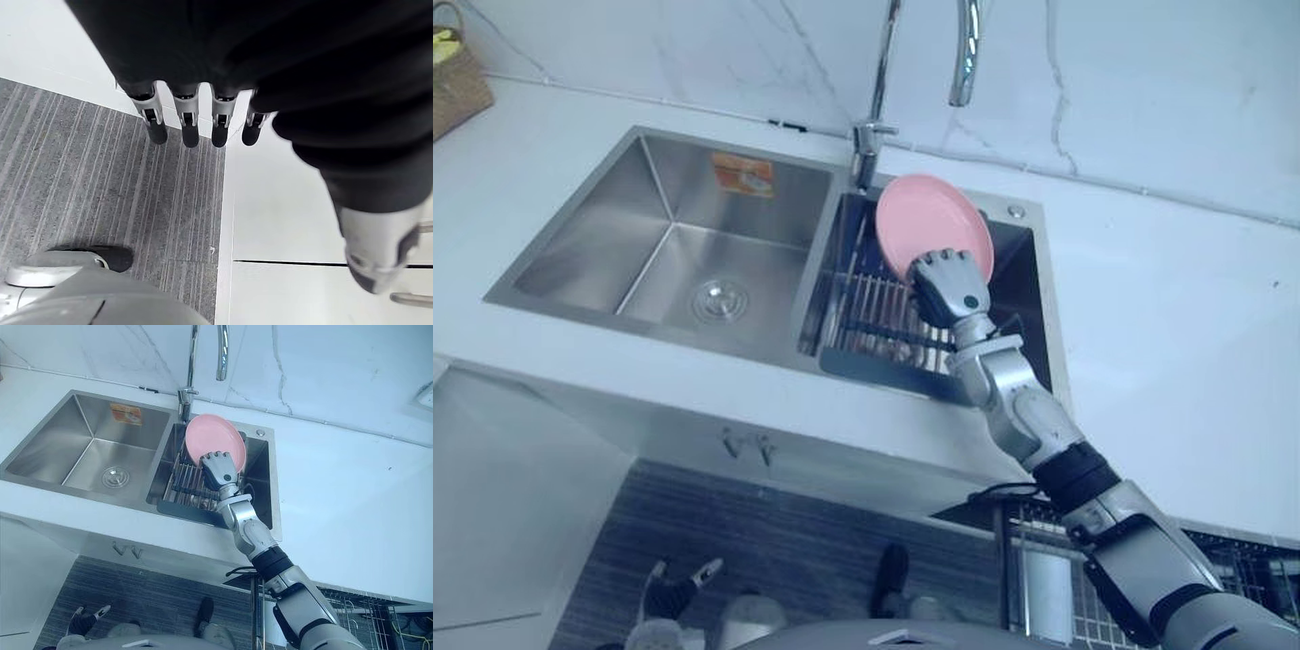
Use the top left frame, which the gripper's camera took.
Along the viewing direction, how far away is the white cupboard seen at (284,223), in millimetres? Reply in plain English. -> Looks like 388 millimeters.
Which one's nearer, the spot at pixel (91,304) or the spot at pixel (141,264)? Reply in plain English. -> Looks like the spot at pixel (91,304).
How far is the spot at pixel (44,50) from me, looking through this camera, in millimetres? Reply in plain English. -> 474 millimeters, roughly.
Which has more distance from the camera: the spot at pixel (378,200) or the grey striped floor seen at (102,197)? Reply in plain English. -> The grey striped floor seen at (102,197) is further away.
